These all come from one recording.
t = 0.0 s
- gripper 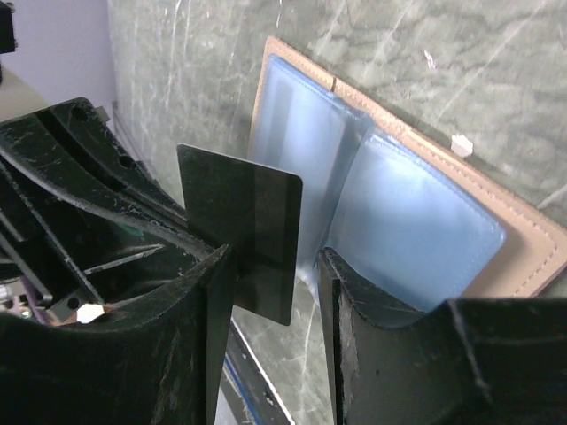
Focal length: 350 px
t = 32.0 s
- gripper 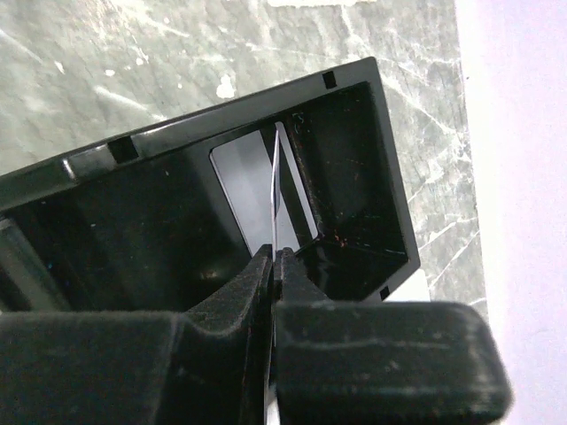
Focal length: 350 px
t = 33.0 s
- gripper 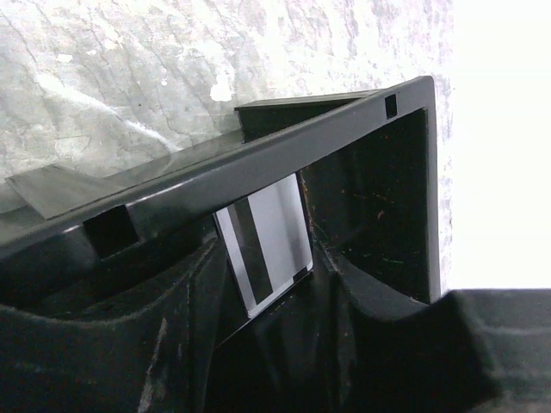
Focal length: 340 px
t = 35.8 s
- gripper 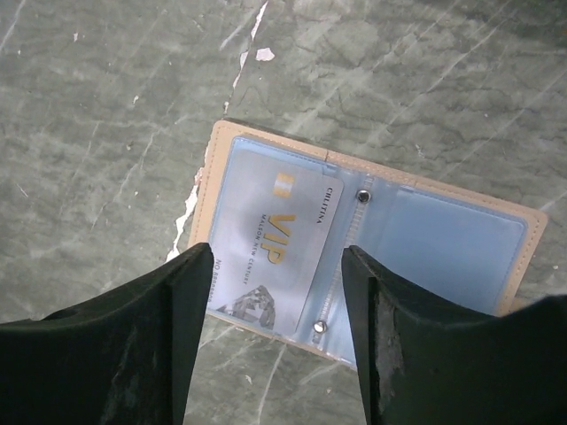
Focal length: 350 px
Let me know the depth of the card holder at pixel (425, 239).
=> It's about 159 mm away.
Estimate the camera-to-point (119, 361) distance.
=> About 70 mm from the camera.
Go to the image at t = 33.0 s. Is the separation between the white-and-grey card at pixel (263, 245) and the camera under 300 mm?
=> yes
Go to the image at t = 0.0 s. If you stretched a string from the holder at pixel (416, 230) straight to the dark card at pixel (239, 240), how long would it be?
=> About 72 mm, straight-line.
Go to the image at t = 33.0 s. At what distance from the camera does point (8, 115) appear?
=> About 103 mm from the camera.
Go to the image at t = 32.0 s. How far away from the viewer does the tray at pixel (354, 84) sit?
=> Maybe 158 mm.
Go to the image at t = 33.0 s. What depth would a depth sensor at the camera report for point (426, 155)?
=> Around 132 mm.
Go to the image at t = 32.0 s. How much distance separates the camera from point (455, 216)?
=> Close to 372 mm.
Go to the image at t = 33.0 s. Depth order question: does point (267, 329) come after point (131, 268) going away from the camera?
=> yes
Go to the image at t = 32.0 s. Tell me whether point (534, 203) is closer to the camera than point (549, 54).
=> no
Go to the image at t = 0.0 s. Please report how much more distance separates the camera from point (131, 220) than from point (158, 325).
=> Around 91 mm deeper.
